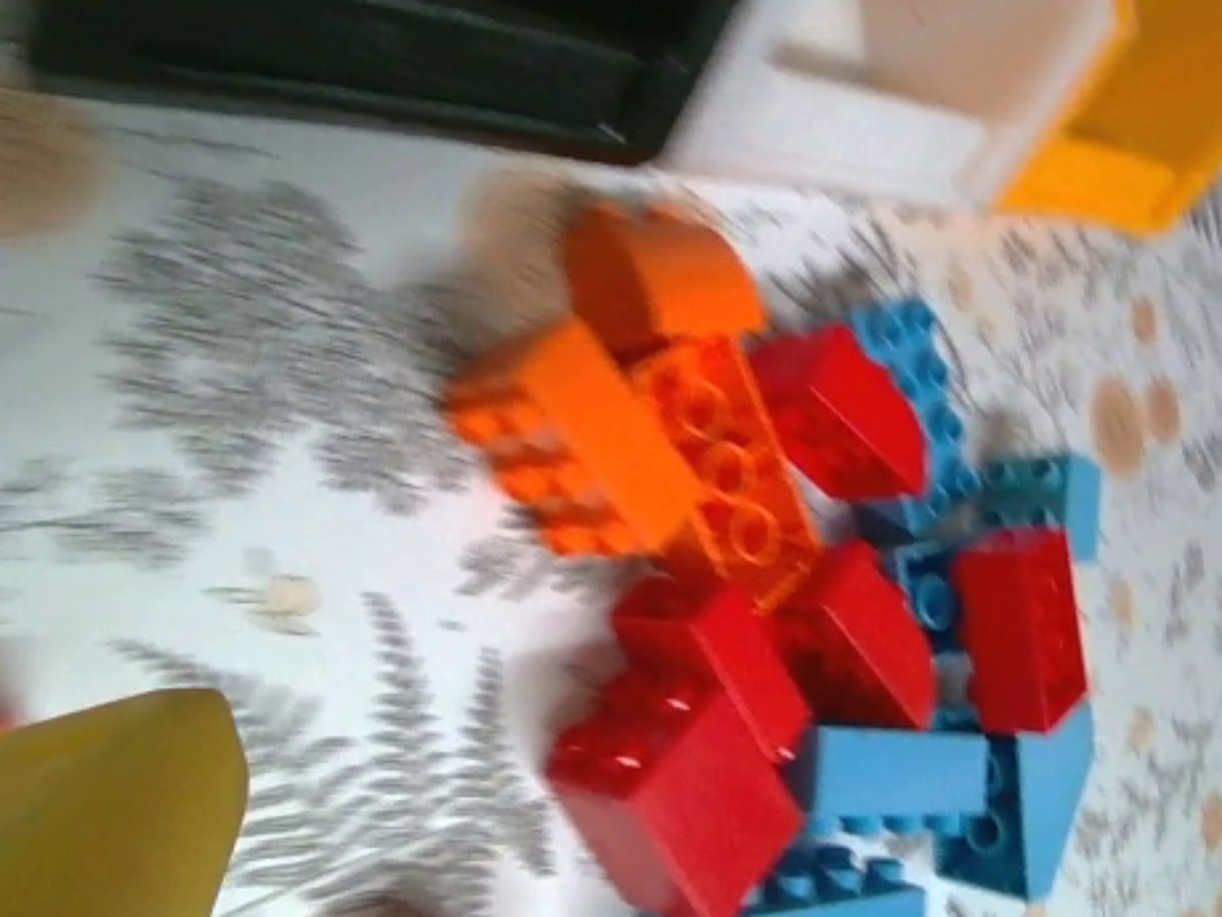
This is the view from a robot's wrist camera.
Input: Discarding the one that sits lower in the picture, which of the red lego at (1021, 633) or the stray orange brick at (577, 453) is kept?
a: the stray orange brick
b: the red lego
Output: a
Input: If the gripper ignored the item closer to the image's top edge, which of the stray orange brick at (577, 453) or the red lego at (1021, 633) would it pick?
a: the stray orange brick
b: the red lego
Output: b
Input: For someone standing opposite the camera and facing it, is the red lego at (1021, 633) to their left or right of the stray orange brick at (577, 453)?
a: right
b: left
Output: b
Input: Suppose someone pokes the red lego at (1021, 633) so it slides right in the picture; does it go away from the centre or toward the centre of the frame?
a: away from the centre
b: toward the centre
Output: a
